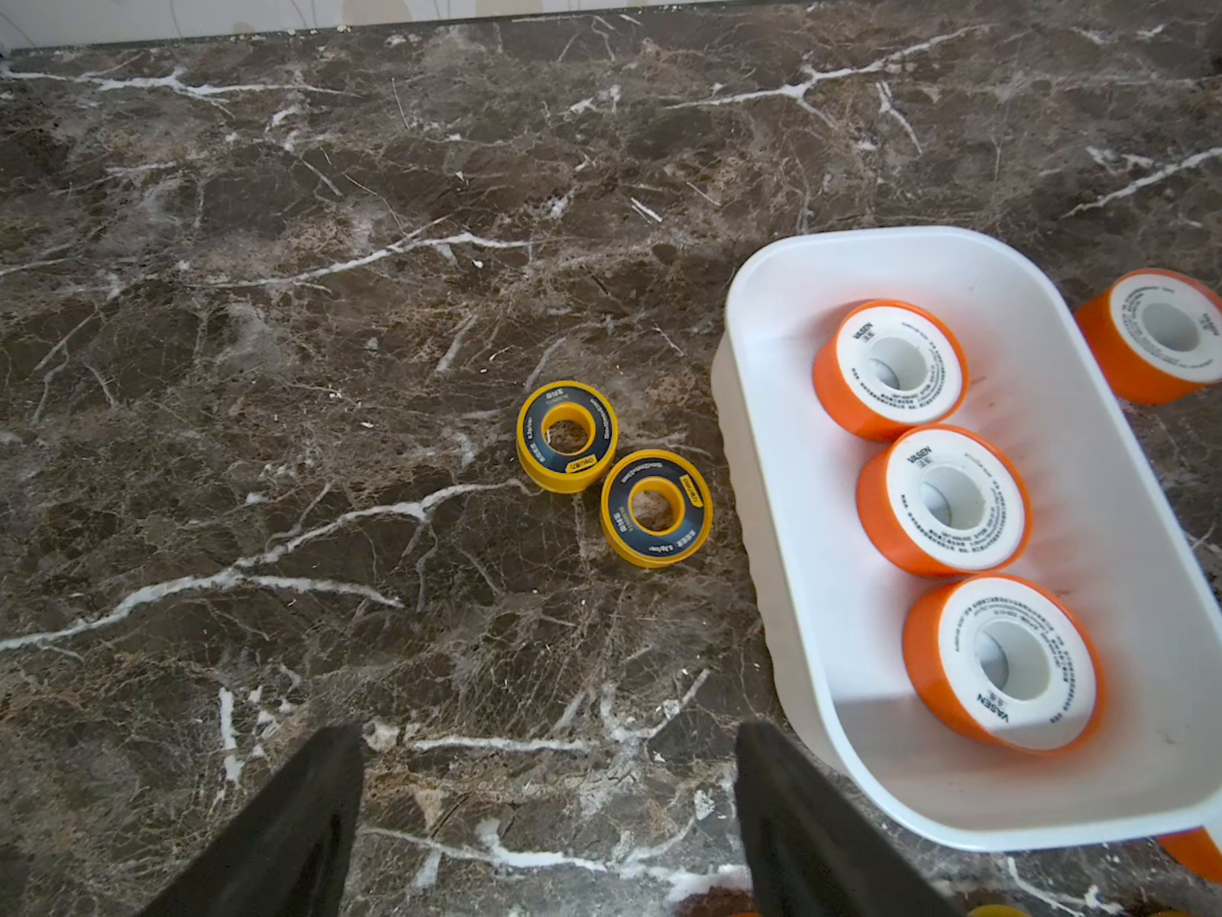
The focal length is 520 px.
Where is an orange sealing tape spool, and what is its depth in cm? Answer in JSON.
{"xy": [888, 364], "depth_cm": 28.5}
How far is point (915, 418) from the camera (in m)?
0.268
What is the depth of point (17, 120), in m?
0.373
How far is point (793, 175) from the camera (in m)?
0.358
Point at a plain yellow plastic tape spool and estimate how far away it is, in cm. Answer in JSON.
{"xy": [562, 472], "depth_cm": 26.7}
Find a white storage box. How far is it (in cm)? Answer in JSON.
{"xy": [1153, 603], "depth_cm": 21.2}
